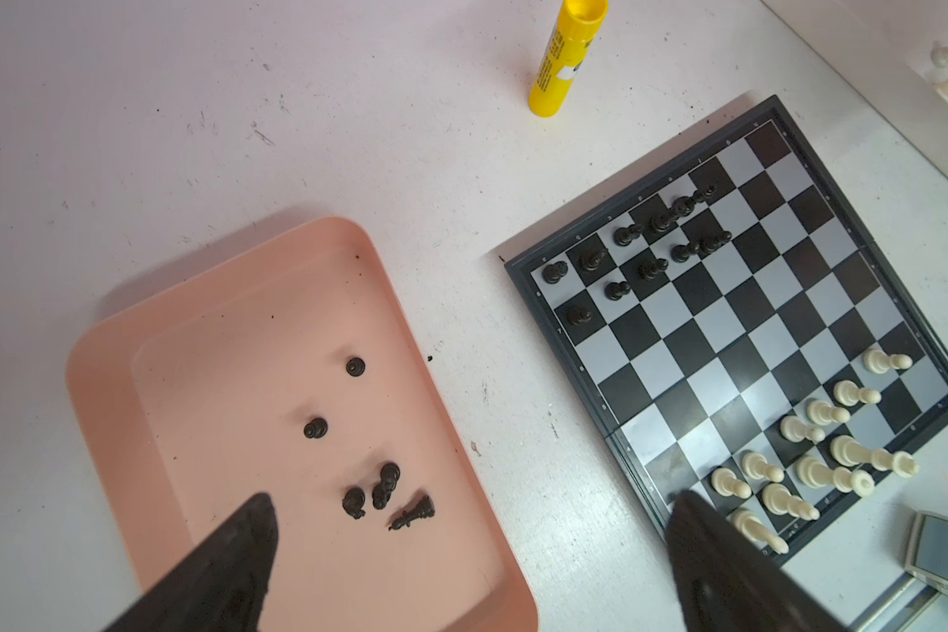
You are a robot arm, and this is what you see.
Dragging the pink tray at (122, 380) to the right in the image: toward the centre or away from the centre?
Toward the centre.
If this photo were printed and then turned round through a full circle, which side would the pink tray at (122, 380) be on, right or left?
Left.
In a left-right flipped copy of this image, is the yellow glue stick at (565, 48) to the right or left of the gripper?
Left.
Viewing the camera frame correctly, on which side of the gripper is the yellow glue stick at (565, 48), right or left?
Right.
